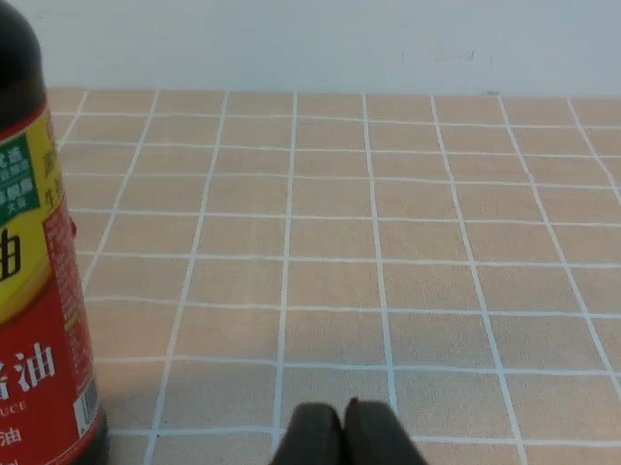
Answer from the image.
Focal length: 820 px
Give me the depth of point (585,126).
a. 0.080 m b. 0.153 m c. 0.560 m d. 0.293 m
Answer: c. 0.560 m
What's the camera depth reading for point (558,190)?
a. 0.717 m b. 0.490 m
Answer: b. 0.490 m
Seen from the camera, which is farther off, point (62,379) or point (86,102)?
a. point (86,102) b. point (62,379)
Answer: a. point (86,102)
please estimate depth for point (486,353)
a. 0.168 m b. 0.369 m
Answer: b. 0.369 m
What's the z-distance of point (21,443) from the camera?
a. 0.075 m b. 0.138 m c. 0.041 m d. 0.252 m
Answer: d. 0.252 m
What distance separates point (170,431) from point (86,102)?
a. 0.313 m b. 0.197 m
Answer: a. 0.313 m
